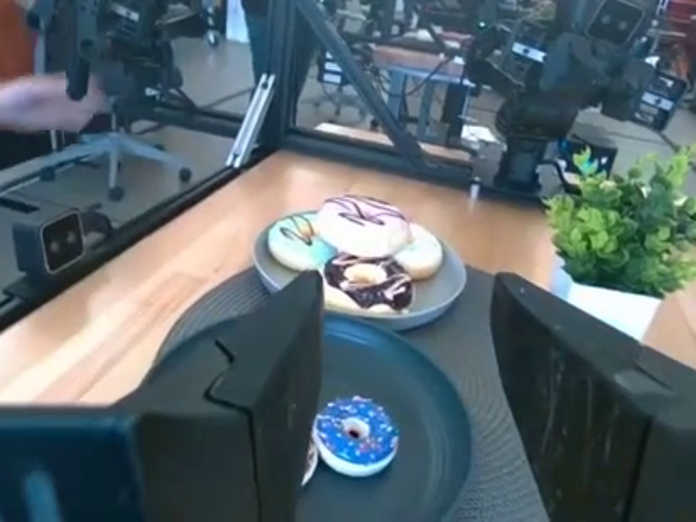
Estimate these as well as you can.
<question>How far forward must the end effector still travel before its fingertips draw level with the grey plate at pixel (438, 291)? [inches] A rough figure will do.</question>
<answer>approximately 13 inches</answer>
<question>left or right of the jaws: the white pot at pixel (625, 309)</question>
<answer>right</answer>
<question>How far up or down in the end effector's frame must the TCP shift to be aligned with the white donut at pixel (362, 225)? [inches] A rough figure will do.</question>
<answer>down 4 inches</answer>
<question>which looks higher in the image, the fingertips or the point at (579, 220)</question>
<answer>the point at (579, 220)</answer>
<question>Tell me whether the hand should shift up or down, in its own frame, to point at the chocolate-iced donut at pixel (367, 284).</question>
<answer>down</answer>
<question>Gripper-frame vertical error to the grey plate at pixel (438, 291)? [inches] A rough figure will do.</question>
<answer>down 7 inches</answer>
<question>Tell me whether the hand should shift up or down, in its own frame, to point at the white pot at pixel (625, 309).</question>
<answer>down</answer>
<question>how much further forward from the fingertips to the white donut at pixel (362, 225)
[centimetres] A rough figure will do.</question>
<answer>approximately 34 centimetres</answer>
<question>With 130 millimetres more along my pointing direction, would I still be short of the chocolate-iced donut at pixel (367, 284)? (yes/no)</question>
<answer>yes</answer>
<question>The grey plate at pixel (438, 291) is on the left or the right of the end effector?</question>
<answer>right</answer>
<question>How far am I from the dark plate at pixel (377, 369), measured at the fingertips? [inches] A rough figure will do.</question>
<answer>approximately 11 inches</answer>
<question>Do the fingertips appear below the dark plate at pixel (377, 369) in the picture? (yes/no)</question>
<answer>no</answer>
